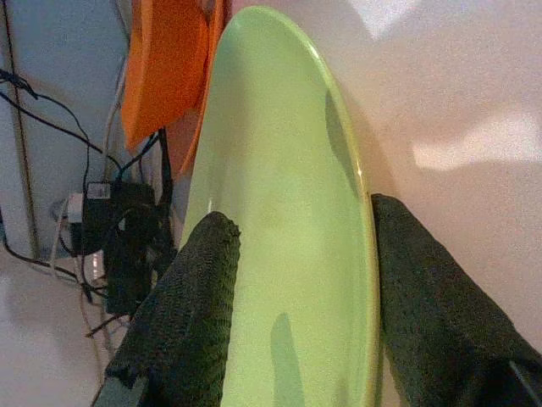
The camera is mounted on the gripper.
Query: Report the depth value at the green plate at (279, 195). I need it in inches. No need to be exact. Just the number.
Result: 6
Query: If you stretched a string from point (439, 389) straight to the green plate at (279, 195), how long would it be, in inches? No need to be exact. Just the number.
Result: 4
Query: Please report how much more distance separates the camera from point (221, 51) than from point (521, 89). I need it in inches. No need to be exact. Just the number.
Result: 5
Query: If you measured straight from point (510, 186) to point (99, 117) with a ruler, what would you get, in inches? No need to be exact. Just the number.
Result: 22
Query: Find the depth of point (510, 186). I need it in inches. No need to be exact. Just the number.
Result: 3
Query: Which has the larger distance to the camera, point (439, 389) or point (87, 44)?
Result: point (87, 44)
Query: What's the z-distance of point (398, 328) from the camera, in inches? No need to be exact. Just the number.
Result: 3
